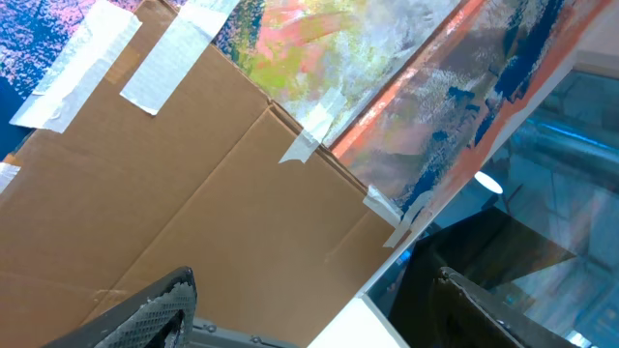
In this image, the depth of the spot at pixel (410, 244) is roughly 95.3 centimeters.
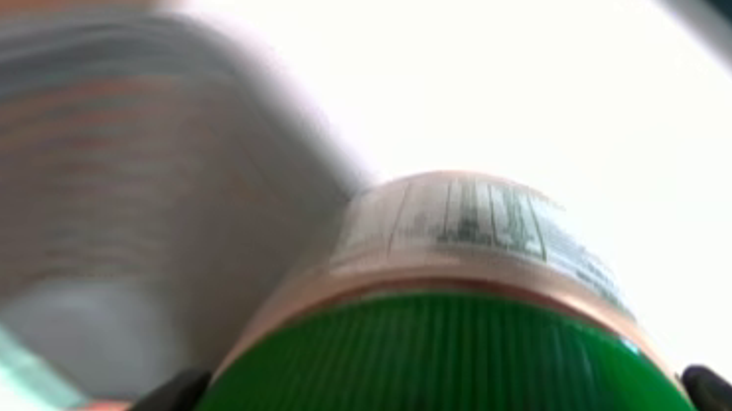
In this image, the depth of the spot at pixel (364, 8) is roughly 60.3 centimeters.
